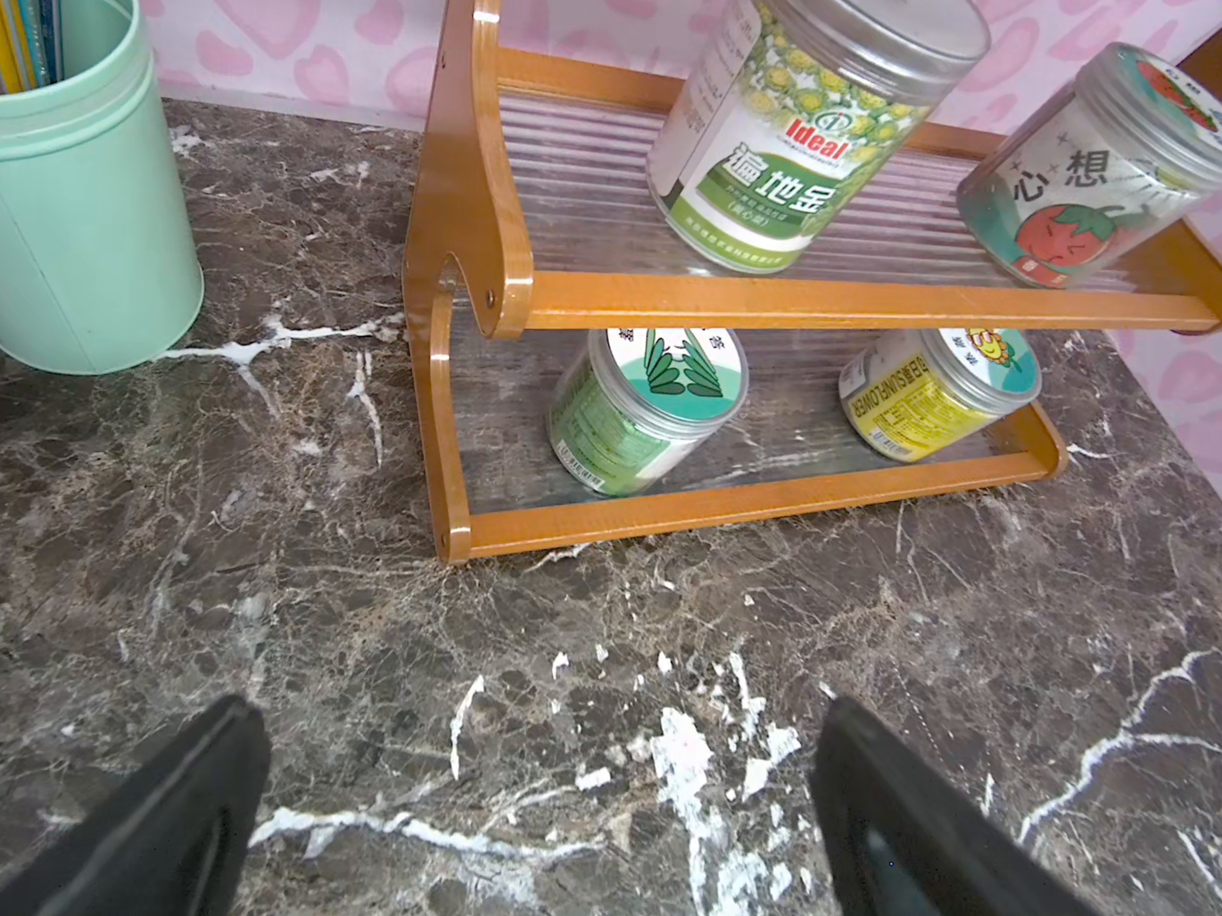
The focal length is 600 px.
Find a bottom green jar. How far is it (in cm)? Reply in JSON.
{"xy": [653, 386], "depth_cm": 28.6}
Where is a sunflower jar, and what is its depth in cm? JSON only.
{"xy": [849, 37], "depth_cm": 18.5}
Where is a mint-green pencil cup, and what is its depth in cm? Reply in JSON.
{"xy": [34, 182], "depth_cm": 21.7}
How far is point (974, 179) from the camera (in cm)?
34.4
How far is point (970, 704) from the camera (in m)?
0.37
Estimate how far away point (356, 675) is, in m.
0.28
